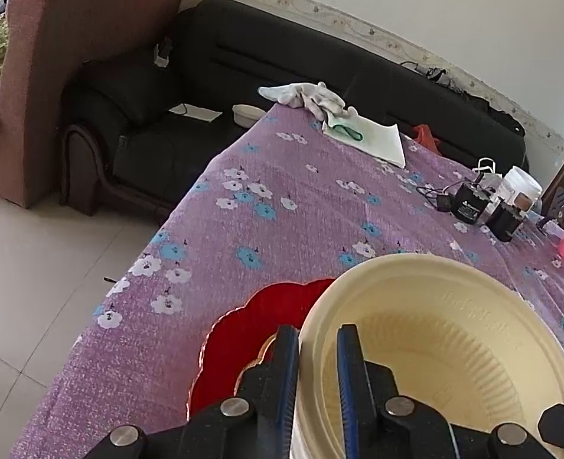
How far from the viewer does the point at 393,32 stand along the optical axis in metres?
1.576

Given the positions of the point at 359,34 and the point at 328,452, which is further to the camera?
the point at 359,34

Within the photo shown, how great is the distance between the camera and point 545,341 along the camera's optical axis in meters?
0.150

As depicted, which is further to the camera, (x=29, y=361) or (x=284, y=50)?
(x=284, y=50)

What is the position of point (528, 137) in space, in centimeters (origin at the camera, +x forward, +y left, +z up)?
(169.4, -140.6, 54.9)

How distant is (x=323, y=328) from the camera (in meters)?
0.132

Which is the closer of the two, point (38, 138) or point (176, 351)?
point (176, 351)

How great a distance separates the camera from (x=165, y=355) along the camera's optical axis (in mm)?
209

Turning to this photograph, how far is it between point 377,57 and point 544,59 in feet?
3.256

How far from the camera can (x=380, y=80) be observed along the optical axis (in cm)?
152.6

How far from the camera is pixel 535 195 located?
0.601 metres

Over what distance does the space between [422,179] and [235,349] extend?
0.563 metres

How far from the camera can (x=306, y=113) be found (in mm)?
682

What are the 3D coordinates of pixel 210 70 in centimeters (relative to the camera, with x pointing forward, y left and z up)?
(149.2, 33.0, 70.4)

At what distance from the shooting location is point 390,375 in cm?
9.0

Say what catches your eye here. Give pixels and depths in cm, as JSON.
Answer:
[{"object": "red scalloped plate", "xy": [261, 315], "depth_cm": 21.5}, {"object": "cream bowl", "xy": [446, 363], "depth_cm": 17.4}, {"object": "table", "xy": [297, 220], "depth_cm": 38.5}]

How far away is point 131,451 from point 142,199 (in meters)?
1.294

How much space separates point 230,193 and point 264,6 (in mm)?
1631
